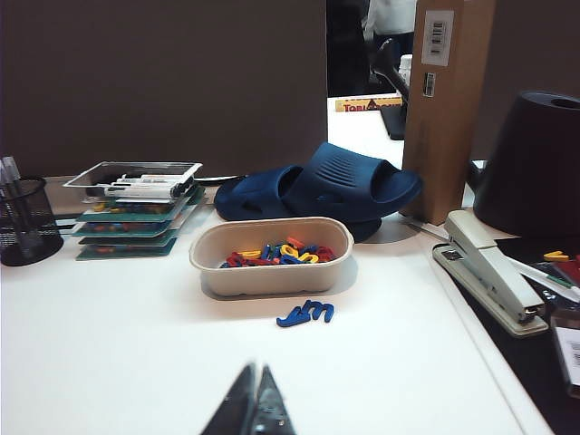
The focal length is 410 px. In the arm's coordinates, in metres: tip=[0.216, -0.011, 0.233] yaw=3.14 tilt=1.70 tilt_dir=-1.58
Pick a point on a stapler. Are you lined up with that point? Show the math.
Stapler: pixel (485, 272)
Where the gripper would land if lowered straight down: below the image
Error right in the image ≈ 0.193 m
Error up in the image ≈ 0.308 m
Image right, in the arm's axes = (cos(yaw), sin(yaw)) = (cos(3.14), sin(3.14)) = (-1.000, 0.002)
Image up, in the arm's axes = (-sin(yaw), cos(yaw)) = (-0.002, -1.000)
Move = error right × image right + error up × image up = 0.193 × (-1.000, 0.002) + 0.308 × (-0.002, -1.000) = (-0.194, -0.308) m
Goal = tip + move = (0.216, -0.011) + (-0.194, -0.308) = (0.022, -0.319) m
Length of the move = √((-0.194)² + (-0.308)²) = 0.364 m
Lined up (within 0.02 m)? 0.364 ≥ 0.02, so no
